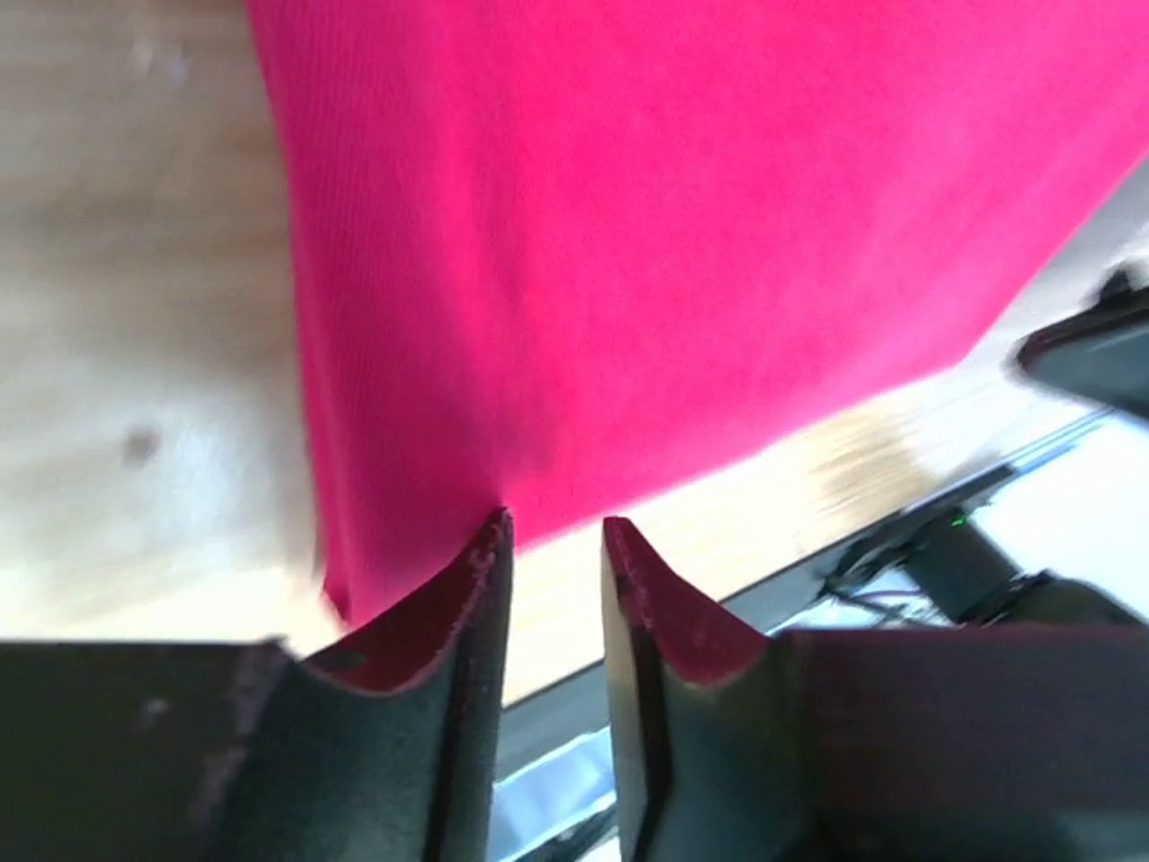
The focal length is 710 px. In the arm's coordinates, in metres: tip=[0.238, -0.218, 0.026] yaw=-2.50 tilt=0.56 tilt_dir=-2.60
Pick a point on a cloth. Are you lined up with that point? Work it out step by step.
Cloth: at (616, 241)
Going straight down, the gripper lands at: (536, 486)
Offset right in the image ~ 0.021 m
Offset up in the image ~ 0.054 m
Image right, in the arm's axes = (cos(yaw), sin(yaw)) = (cos(-2.50), sin(-2.50)) = (-0.801, -0.598)
Image up, in the arm's axes = (-sin(yaw), cos(yaw)) = (0.598, -0.801)
Move = offset right * image right + offset up * image up = 0.021 * (-0.801, -0.598) + 0.054 * (0.598, -0.801) = (0.015, -0.056) m
Goal = tip + move = (0.238, -0.218) + (0.015, -0.056) = (0.253, -0.274) m
Length of the move = sqrt(0.015**2 + (-0.056)**2) = 0.058 m
Lined up (within 0.02 m)? 0.058 >= 0.02, so no
